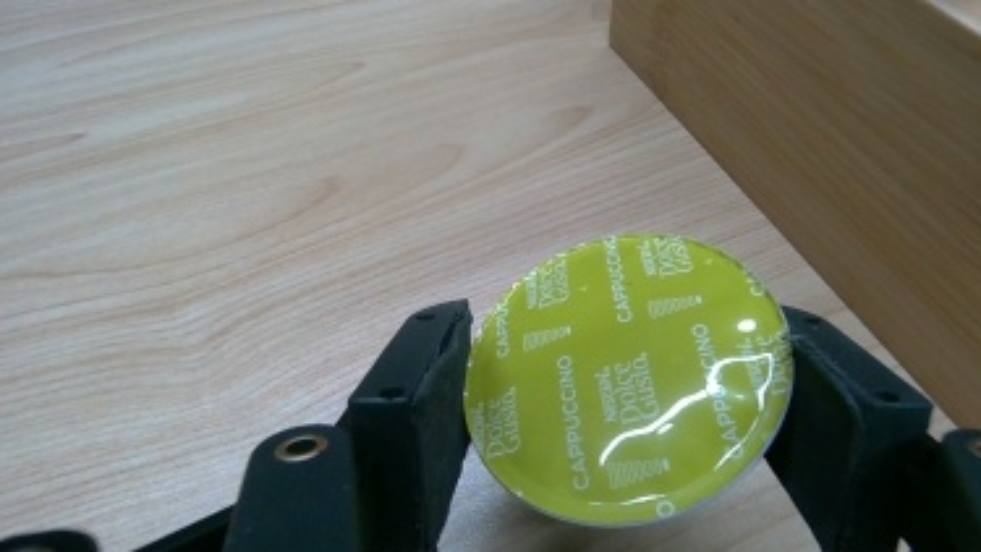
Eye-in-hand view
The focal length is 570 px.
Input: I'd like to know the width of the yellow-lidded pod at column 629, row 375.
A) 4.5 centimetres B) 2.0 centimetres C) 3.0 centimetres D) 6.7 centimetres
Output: A
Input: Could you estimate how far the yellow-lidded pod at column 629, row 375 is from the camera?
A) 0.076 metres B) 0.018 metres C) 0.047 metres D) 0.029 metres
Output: A
